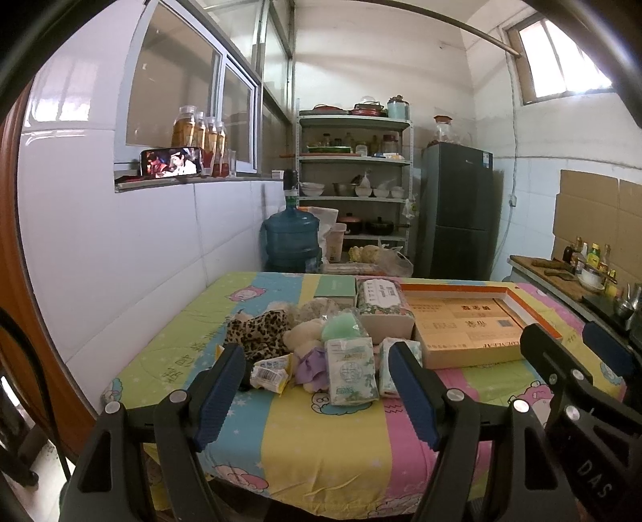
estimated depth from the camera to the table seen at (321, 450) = 20.0cm.
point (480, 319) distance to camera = 40.3cm.
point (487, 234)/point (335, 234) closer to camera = Point (335, 234).
